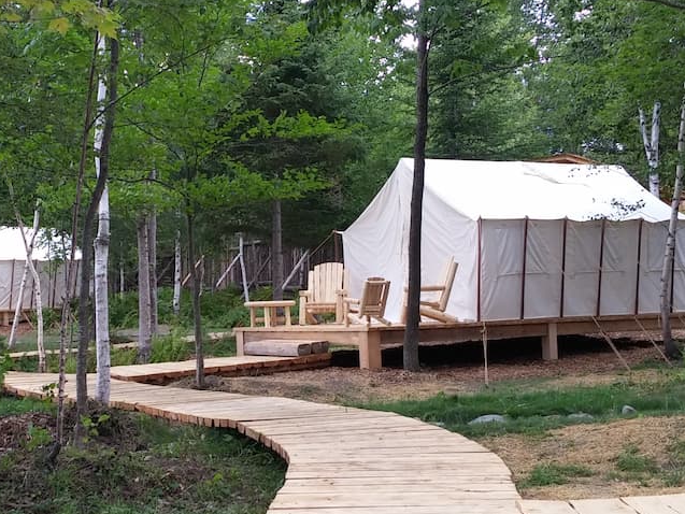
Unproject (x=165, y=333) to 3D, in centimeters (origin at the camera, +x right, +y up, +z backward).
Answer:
(-369, -159, -1998)

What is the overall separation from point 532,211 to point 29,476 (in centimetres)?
1129

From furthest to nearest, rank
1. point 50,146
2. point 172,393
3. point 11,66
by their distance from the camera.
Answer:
point 172,393, point 50,146, point 11,66

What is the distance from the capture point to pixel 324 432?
24.8ft

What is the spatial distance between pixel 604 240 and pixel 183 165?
845 centimetres

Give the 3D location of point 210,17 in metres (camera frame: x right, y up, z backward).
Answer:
(-1.13, 2.03, -8.25)

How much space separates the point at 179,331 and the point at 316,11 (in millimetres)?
10754

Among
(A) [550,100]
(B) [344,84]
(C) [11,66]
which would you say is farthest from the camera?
(A) [550,100]

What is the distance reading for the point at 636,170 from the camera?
18390mm

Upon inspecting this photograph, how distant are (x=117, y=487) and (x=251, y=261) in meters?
24.3

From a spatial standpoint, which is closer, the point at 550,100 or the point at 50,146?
the point at 50,146

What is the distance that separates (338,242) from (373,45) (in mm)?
4948

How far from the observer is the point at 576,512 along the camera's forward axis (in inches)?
185

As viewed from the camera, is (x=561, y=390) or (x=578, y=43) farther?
(x=578, y=43)

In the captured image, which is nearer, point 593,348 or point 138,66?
point 138,66

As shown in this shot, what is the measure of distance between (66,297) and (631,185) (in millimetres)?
12851

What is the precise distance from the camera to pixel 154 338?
17.8 meters

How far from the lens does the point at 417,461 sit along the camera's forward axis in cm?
625

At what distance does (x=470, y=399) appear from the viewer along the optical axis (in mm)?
10637

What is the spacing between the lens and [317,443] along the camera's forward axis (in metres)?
7.07

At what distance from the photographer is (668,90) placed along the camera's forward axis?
1257cm

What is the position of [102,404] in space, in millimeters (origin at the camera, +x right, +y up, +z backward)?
(-2186, -1346, -8707)

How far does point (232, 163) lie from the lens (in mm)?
11303
